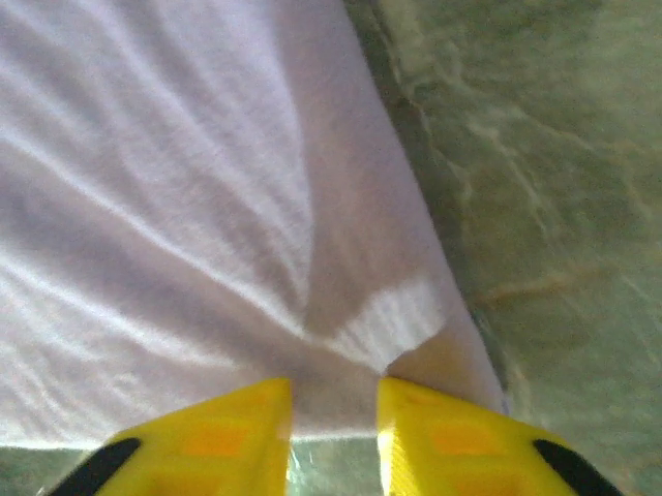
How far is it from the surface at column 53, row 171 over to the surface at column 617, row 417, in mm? It comes to 135 mm.
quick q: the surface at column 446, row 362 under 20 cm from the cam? Yes.
